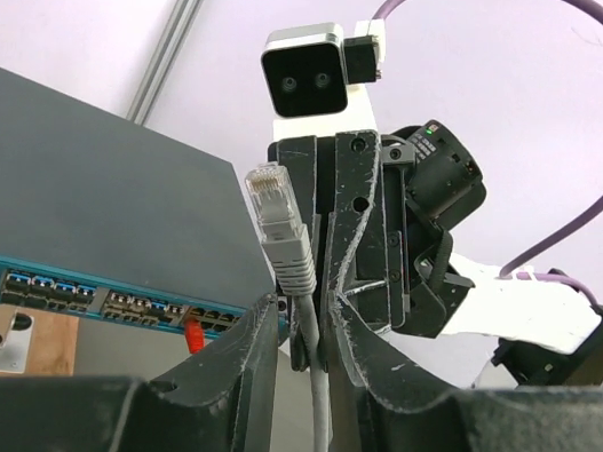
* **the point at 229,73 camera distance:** 866 millimeters.
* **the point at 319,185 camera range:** 224 millimeters.
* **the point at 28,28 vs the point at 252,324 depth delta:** 519 millimeters.
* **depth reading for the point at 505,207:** 771 millimeters.
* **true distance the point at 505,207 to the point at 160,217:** 595 millimeters.
